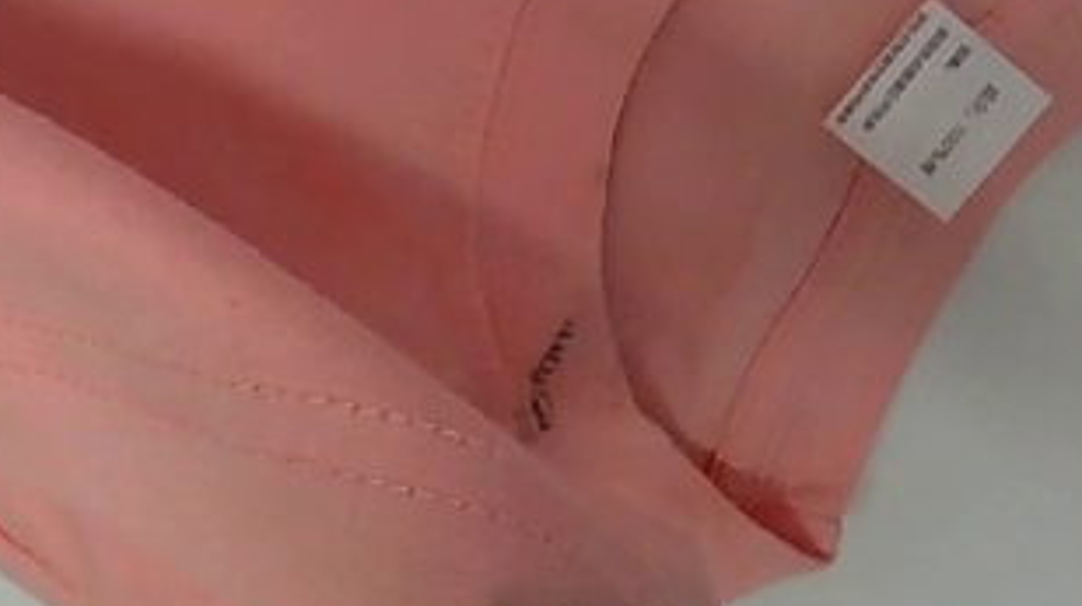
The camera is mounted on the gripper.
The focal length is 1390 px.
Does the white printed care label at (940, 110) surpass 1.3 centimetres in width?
Yes
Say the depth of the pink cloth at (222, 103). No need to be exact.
22 centimetres
